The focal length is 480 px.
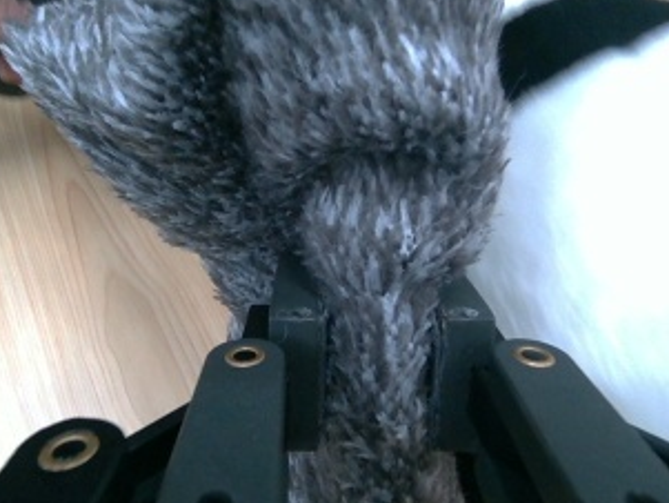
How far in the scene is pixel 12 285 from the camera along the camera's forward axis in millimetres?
213

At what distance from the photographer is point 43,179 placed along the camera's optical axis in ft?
0.784

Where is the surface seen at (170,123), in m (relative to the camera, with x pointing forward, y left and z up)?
(0.077, 0.026, 0.021)

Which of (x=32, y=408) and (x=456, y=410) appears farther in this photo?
(x=32, y=408)

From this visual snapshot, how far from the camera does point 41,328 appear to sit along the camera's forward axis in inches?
8.01

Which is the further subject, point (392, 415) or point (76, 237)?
point (76, 237)

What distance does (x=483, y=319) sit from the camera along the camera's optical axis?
7.5 centimetres

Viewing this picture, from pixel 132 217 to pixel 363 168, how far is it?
0.181 metres

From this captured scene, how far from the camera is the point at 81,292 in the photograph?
0.689 feet

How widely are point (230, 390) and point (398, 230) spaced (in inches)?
1.36

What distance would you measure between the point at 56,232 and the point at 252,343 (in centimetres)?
19.4

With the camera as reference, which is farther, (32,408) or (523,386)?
(32,408)

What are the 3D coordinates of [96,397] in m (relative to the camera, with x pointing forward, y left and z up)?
(0.189, 0.095, -0.058)

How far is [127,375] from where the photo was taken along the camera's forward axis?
0.632 feet

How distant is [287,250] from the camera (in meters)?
0.095

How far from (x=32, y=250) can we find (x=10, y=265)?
1.2 cm

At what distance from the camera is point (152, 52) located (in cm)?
7.3

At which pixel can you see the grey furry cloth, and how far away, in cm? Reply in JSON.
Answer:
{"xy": [296, 130], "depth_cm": 7.5}
